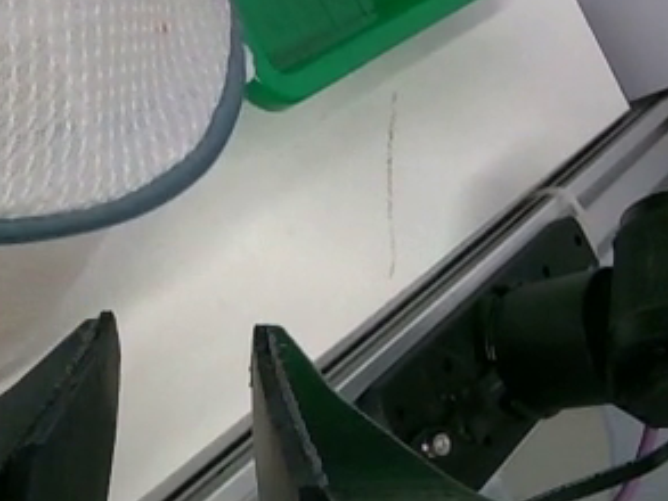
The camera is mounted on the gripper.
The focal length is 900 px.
**Question:** Range to point (42, 19) (inches)? No need to be exact.
**Answer:** 6 in

**Question:** Say the depth of point (272, 23). (Unit: inches) No need to be exact.
**Answer:** 16 in

**Question:** How far are point (356, 417) and point (96, 278) from each other (inches)? No need to be exact.
**Answer:** 10 in

**Question:** How far into the scene is point (356, 417), counting from the camera (inches)? No need to be exact.
**Answer:** 4 in

**Question:** Which sits in front relative to the camera, point (461, 242) or point (96, 278)?
**Answer:** point (96, 278)

